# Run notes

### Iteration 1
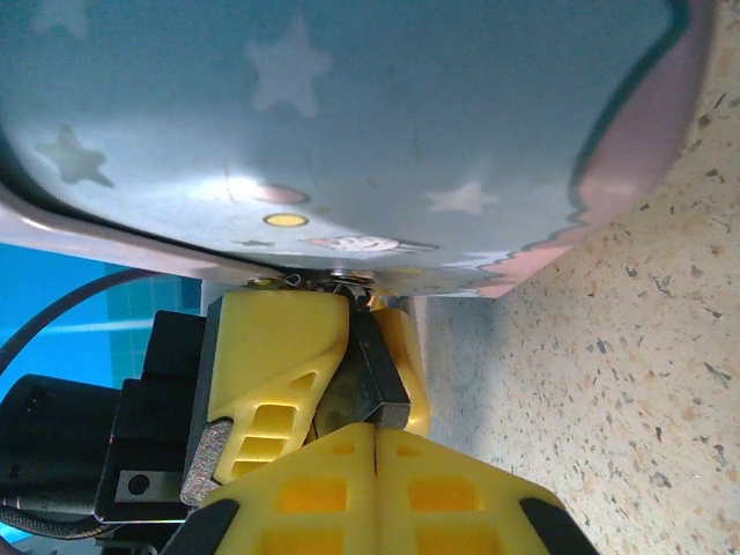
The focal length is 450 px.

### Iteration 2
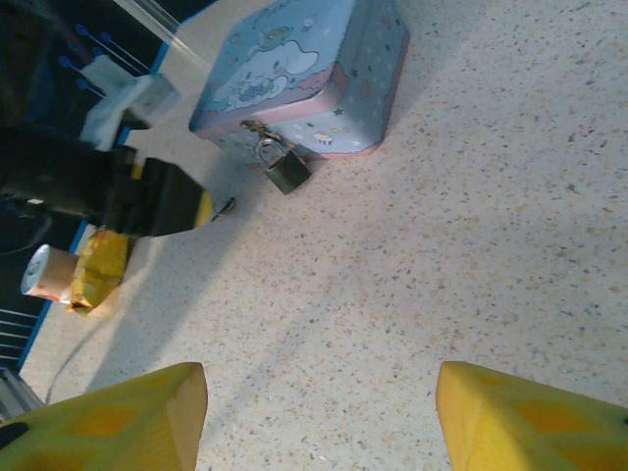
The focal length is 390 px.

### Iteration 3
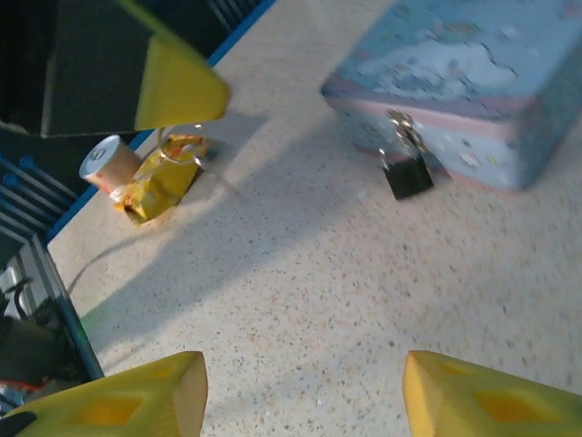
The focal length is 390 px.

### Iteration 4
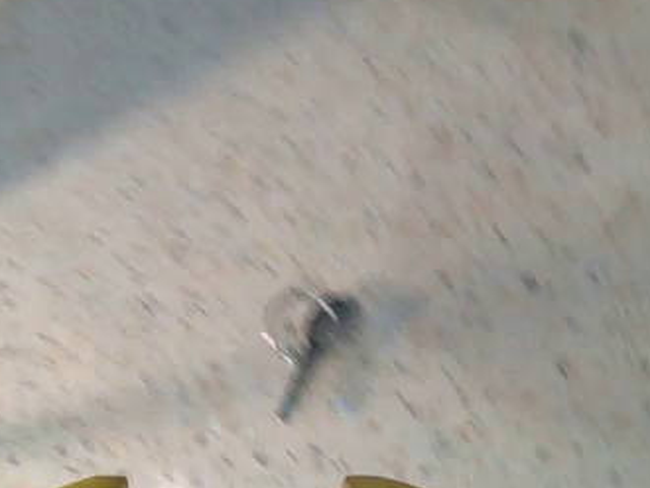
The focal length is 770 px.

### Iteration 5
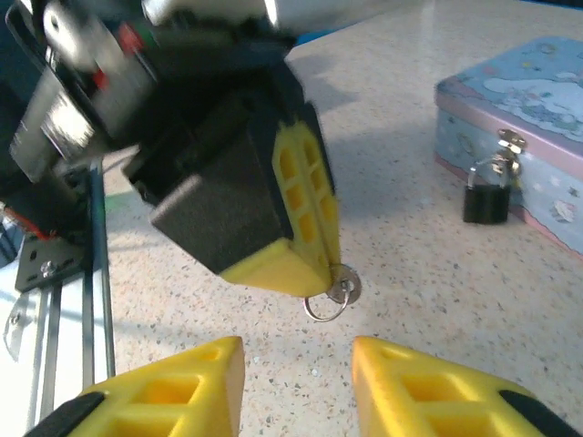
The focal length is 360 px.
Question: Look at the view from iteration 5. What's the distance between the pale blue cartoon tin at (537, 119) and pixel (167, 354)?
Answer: 0.307 m

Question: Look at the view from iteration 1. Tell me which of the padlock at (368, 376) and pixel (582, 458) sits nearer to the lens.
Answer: the padlock at (368, 376)

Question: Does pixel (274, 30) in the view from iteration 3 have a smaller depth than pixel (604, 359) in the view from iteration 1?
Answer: no

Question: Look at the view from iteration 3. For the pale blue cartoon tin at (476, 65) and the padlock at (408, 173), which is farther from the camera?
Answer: the padlock

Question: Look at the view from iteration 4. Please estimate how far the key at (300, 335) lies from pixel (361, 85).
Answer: 0.086 m

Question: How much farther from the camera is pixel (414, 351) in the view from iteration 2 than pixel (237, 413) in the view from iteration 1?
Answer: 0.122 m

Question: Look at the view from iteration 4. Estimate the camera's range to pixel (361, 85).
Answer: 0.258 m

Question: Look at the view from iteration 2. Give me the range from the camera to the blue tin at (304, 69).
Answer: 0.274 m

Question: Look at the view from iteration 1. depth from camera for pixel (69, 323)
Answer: 0.674 m

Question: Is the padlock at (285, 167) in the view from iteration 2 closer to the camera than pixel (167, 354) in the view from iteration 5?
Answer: no

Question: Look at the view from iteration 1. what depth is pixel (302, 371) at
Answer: 0.099 m

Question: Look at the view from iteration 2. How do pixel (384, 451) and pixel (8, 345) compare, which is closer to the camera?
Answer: pixel (384, 451)

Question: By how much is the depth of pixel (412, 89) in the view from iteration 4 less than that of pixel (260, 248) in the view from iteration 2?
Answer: 0.096 m

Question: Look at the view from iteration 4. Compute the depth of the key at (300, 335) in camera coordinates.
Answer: 0.235 m

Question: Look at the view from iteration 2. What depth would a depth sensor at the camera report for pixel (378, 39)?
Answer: 0.292 m

